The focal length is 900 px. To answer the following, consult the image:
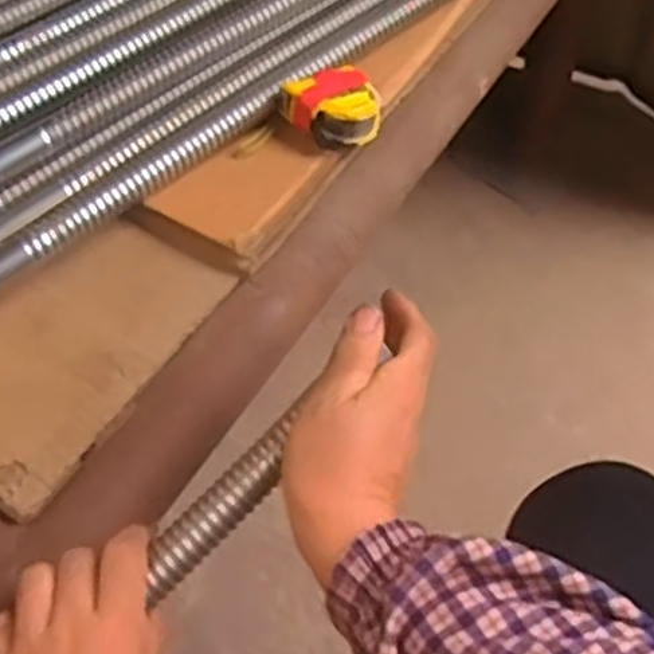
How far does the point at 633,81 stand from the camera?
3.908ft

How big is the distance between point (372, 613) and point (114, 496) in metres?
0.178

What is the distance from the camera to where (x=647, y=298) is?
1027 mm

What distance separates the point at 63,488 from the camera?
0.520 m

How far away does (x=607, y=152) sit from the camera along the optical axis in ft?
3.913

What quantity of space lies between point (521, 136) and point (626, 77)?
17.3 centimetres

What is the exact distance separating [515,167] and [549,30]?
186mm

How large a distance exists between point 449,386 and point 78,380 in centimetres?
51.0

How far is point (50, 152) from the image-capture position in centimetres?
57.8

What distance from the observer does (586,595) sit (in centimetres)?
38.4

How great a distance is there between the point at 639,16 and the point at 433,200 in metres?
0.358

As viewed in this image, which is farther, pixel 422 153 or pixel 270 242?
pixel 422 153

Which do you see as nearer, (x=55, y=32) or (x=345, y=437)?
(x=345, y=437)

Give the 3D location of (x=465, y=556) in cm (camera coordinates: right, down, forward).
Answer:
(5.7, 9.4, 38.3)

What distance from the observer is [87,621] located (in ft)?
1.416

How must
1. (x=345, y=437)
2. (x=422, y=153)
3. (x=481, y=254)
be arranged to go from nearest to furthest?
1. (x=345, y=437)
2. (x=422, y=153)
3. (x=481, y=254)

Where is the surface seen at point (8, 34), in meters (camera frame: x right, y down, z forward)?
(-0.229, -0.210, 0.630)

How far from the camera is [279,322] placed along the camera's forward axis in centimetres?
58.6

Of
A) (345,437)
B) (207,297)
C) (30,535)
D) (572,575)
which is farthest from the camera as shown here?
(207,297)

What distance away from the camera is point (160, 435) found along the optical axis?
53.6 centimetres

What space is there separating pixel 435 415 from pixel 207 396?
452 millimetres

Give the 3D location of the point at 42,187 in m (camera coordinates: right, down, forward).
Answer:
(-0.183, -0.090, 0.574)
